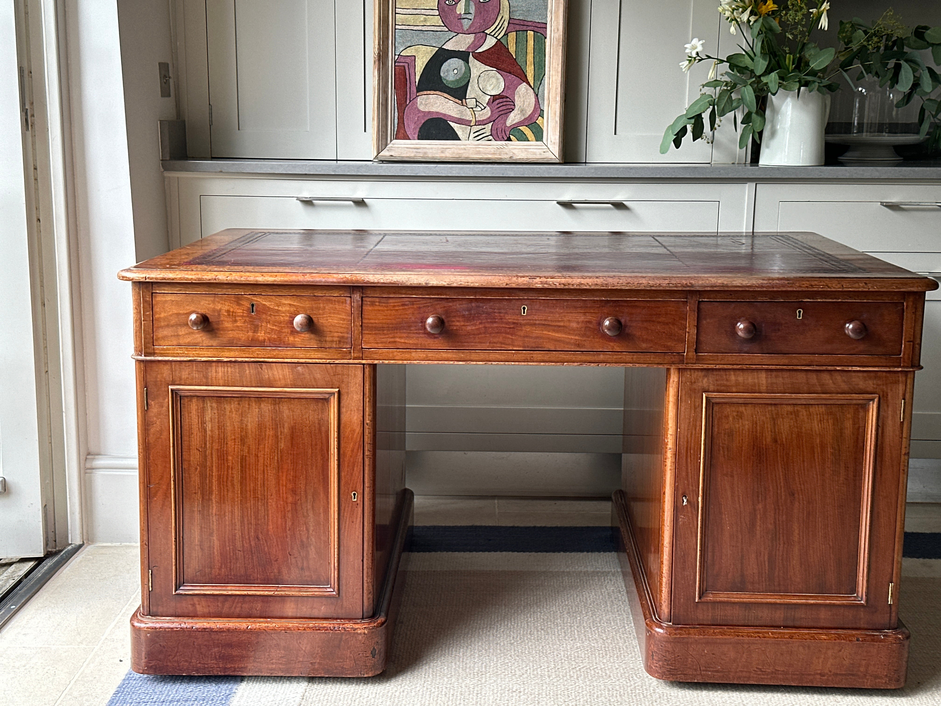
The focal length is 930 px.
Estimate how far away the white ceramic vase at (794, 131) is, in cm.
279.5
